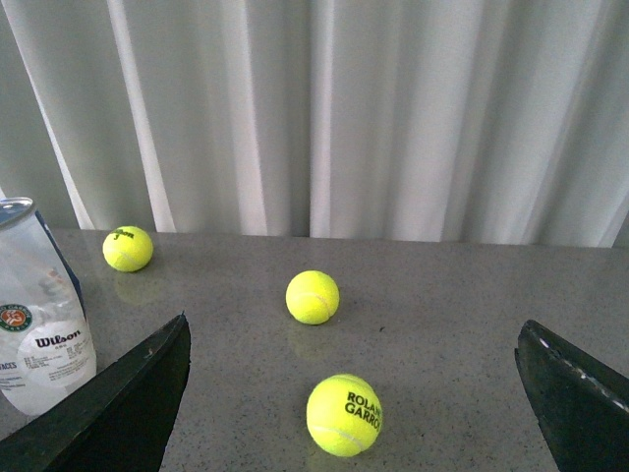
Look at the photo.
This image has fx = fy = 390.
To line up with the tennis can at 39,306, the gripper must shift left.
To be level with the tennis can at 39,306, the gripper must still advance 17.4 centimetres.
